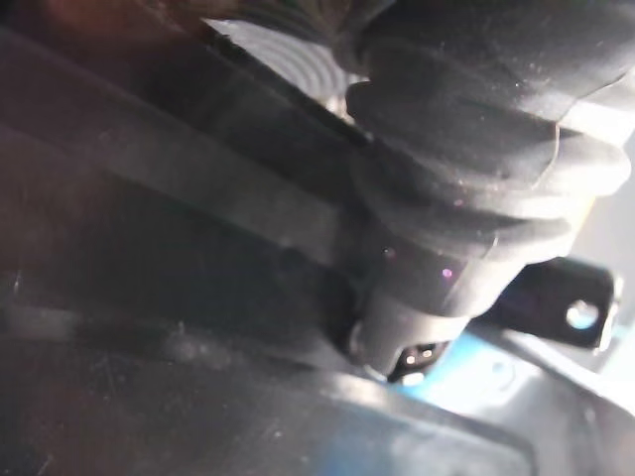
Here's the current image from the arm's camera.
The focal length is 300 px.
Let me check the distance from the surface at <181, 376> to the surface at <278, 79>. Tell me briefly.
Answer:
~0.088 m
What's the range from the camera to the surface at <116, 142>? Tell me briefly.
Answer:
It's roughly 0.079 m from the lens.
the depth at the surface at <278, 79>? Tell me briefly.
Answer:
0.083 m, roughly.
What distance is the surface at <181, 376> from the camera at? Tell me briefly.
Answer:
That's 0.087 m.
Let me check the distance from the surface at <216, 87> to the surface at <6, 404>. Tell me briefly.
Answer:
Somewhere around 0.094 m.
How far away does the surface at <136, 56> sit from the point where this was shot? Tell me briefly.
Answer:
Close to 0.076 m.
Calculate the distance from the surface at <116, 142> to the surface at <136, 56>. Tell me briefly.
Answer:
~0.022 m
